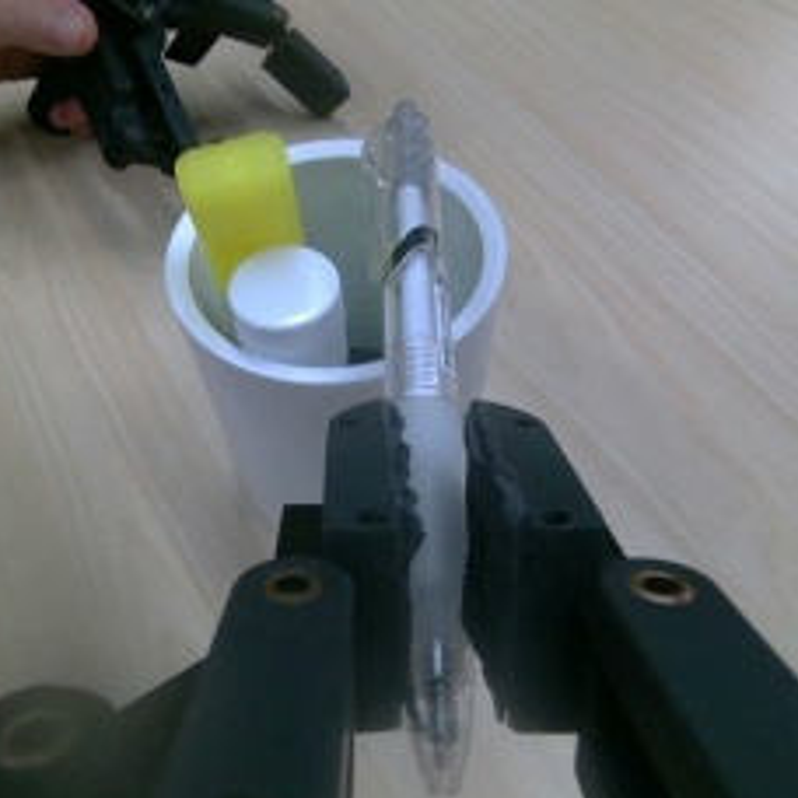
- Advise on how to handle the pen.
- Grip it gently around the middle of its barrel.
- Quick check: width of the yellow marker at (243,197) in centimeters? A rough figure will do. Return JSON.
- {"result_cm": 2}
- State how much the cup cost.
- Can't tell from the photo.
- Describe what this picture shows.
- A black gripper holds a clear pen near a white round cup containing a yellow object and a white-capped object on a wooden surface, with a hand holding another black device behind it.
